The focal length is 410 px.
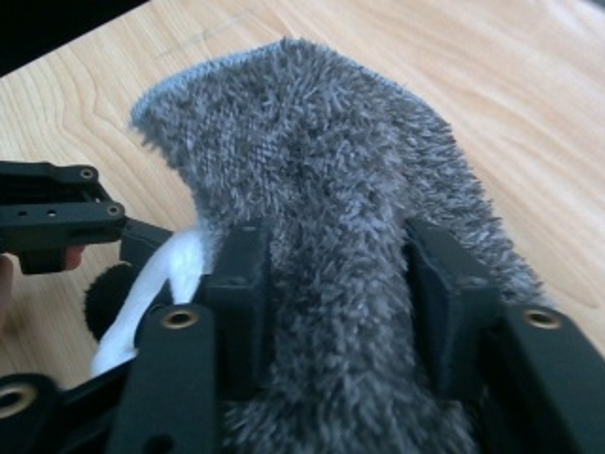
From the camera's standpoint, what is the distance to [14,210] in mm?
162

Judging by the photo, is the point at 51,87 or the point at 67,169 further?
the point at 51,87

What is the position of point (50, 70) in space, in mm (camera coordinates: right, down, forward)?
(-210, -130, 339)

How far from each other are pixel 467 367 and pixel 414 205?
0.166 ft

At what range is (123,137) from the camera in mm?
299

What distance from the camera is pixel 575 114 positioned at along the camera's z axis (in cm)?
26.7

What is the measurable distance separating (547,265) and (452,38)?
7.26 inches

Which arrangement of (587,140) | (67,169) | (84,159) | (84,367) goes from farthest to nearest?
1. (84,159)
2. (587,140)
3. (84,367)
4. (67,169)

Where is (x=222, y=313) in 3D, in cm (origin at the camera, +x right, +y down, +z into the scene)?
(-1.4, 1.5, 7.1)

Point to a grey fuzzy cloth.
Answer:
[328, 159]

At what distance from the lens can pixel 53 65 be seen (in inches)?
13.43

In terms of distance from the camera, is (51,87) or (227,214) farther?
(51,87)

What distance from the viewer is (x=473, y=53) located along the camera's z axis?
0.30 metres

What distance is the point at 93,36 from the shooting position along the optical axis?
1.152ft

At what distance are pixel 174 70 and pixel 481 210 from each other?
0.28 meters

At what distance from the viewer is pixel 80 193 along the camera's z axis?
0.18 m

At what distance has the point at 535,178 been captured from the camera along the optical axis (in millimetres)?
250

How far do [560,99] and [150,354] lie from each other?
0.31m
